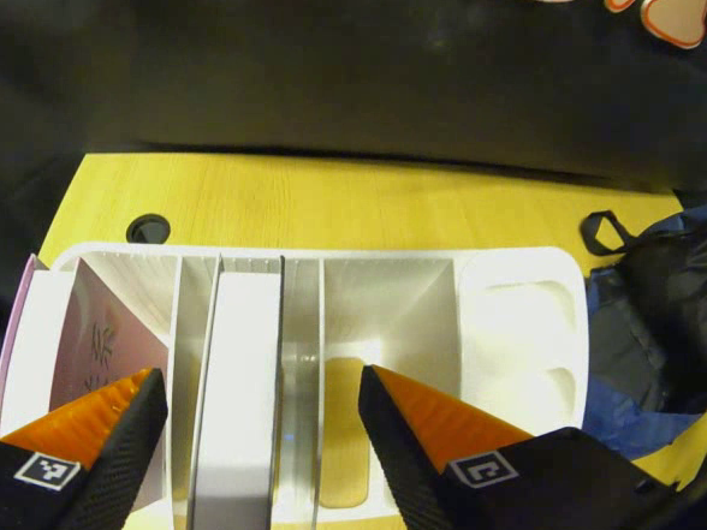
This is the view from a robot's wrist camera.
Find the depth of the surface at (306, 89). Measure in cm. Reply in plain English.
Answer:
From the lens, the surface at (306, 89) is about 33.4 centimetres away.
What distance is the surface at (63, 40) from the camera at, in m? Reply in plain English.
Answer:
The surface at (63, 40) is at a depth of 0.215 metres.
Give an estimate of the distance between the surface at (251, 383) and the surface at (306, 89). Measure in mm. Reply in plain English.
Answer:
The distance from the surface at (251, 383) to the surface at (306, 89) is 316 millimetres.
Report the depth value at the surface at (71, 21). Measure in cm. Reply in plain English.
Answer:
From the viewpoint of this photo, the surface at (71, 21) is 19.7 centimetres away.
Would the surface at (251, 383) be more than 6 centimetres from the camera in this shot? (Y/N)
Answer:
Y.
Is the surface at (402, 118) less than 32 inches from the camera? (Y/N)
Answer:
Y.
